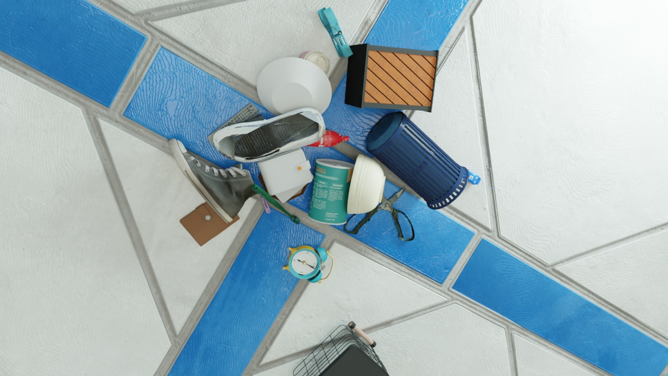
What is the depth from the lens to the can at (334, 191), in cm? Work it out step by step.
Edges: (336, 159), (327, 224)
Physical span across the view ≈ 16.3 cm
Span in pixels = √((336 − 327)² + (224 − 159)²) = 66 px
Focal length ≈ 480 px
Distance = focal length × physical span ÷ span in pixels = 480 × 16.3 ÷ 66 = 118.5 cm
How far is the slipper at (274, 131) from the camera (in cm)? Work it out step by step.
Edges: (216, 150), (323, 121)
Physical span across the view ≈ 25.9 cm
Span in pixels = √((323 − 216)² + (150 − 121)²) = 111 px
Distance = focal length × physical span ÷ span in pixels = 480 × 25.9 ÷ 111 = 112.0 cm
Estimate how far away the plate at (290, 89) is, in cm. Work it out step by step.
Edges: (256, 86), (331, 86)
Physical span across the view ≈ 17.1 cm
Span in pixels = 331 − 256 = 75 px
Distance = focal length × physical span ÷ span in pixels = 480 × 17.1 ÷ 75 = 109.4 cm
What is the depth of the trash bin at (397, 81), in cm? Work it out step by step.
Edges: (346, 77), (435, 77)
Physical span across the view ≈ 21.0 cm
Span in pixels = 435 − 346 = 89 px
Distance = focal length × physical span ÷ span in pixels = 480 × 21.0 ÷ 89 = 113.3 cm
